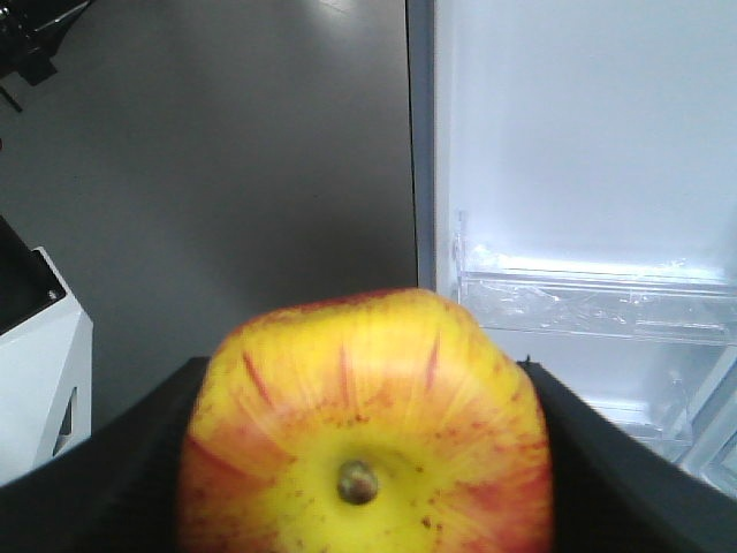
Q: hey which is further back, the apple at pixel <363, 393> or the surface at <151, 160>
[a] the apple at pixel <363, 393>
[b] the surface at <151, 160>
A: b
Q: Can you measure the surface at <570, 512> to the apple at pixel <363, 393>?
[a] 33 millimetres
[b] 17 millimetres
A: a
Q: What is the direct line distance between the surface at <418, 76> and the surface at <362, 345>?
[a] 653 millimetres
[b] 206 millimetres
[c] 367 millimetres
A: c
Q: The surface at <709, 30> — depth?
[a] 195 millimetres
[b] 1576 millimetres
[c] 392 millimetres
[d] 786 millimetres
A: c
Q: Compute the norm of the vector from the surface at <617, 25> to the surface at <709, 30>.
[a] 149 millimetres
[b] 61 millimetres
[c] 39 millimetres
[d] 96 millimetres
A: b
